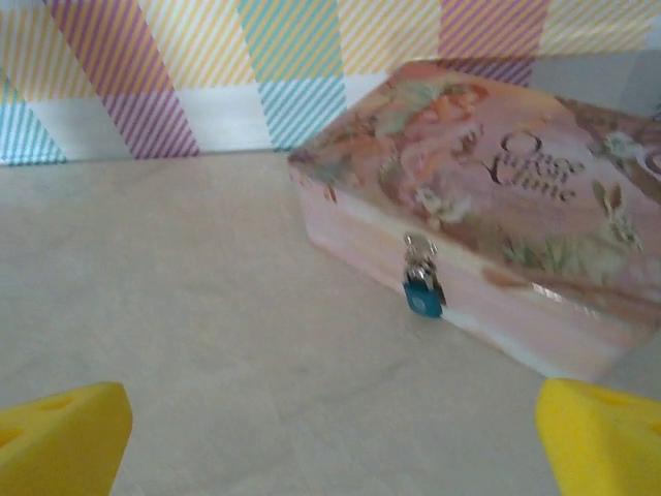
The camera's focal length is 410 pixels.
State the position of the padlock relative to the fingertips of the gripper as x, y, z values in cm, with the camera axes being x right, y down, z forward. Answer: 6.4, -0.6, 18.2
